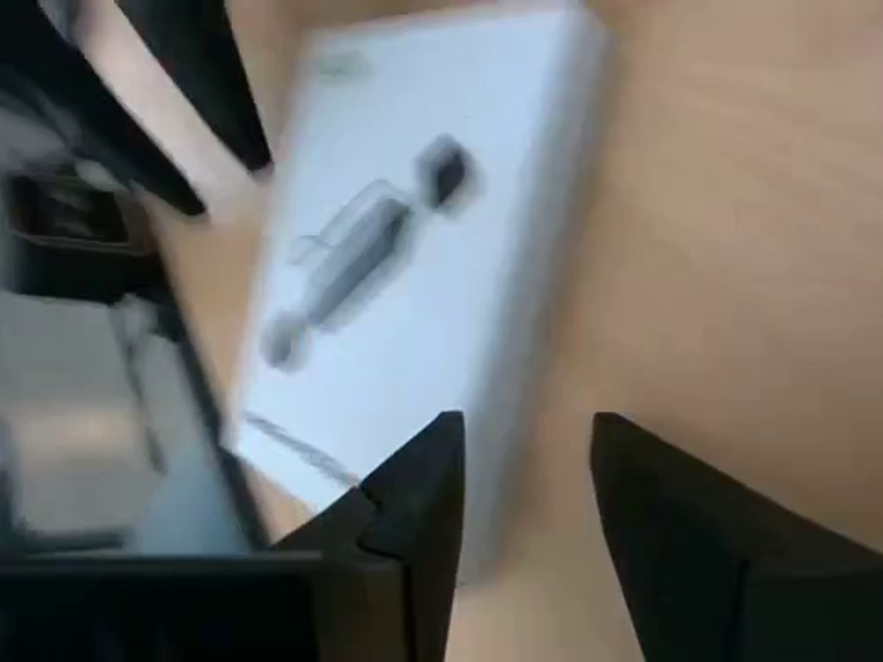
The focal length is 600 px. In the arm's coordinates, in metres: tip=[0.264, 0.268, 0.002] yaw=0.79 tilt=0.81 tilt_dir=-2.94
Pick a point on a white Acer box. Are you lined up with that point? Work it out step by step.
White Acer box: at (436, 159)
Where the gripper would land if lowered vertically: (563, 429)
Offset right in the picture ≈ -0.021 m
Offset up in the picture ≈ 0.055 m
Picture right, in the arm's axes = (cos(yaw), sin(yaw)) = (cos(0.79), sin(0.79)) = (0.704, 0.710)
Picture up, in the arm's axes = (-sin(yaw), cos(yaw)) = (-0.710, 0.704)
Move = offset right × picture right + offset up × picture up = -0.021 × (0.704, 0.710) + 0.055 × (-0.710, 0.704) = (-0.054, 0.024) m
Goal = tip + move = (0.264, 0.268) + (-0.054, 0.024) = (0.210, 0.292) m
Distance to move = √((-0.054)² + 0.024²) = 0.059 m
Lined up (within 0.02 m)? 0.059 ≥ 0.02, so no
